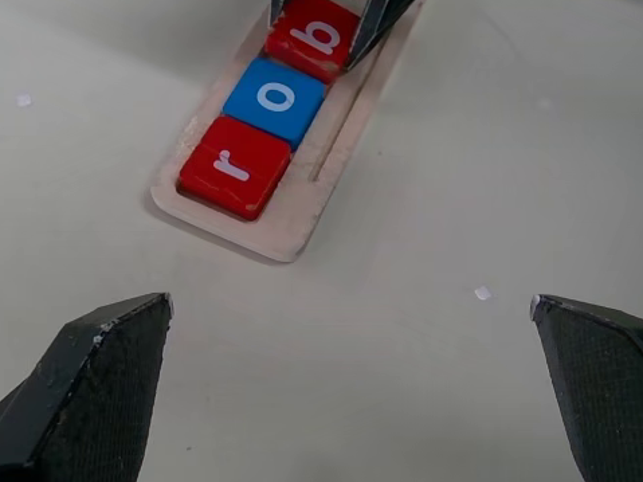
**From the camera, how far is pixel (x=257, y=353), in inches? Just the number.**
6.6

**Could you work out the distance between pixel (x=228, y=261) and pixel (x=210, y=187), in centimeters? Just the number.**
2.7

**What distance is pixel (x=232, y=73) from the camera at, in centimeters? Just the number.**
21.6

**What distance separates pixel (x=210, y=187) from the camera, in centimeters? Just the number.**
18.5

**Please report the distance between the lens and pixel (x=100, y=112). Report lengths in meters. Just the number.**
0.201

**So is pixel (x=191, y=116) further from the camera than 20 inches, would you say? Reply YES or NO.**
NO.

